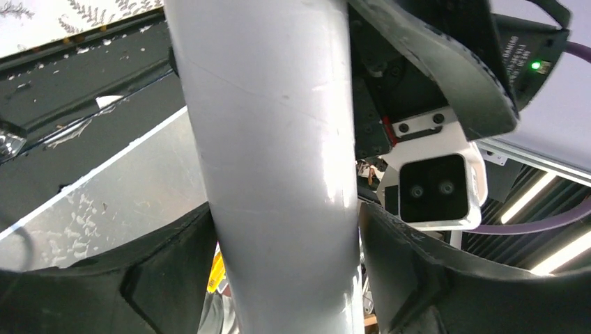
Query: What's the fingertip-to-target distance if the target is the white tube seen at (261, 49)? Use metres. Just the number.
Result: 0.083
